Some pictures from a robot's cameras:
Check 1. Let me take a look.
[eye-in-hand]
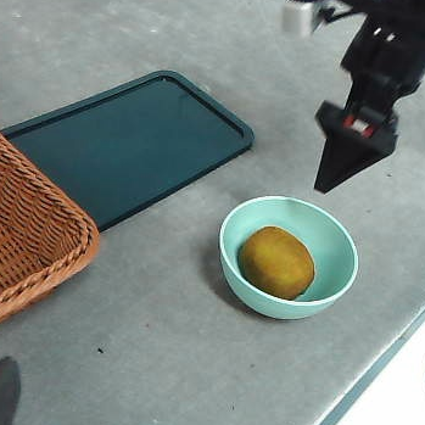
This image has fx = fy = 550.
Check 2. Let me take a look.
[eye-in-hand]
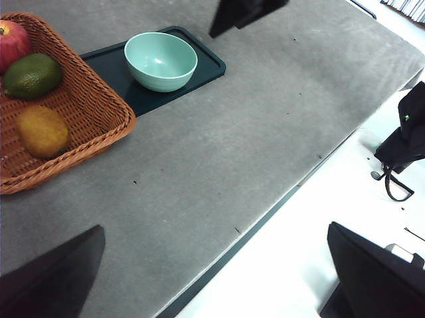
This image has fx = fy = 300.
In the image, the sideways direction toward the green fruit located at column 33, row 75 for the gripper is left.
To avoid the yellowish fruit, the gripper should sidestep right.
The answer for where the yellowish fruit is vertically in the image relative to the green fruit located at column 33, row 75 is down.
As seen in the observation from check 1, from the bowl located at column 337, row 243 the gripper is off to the left.
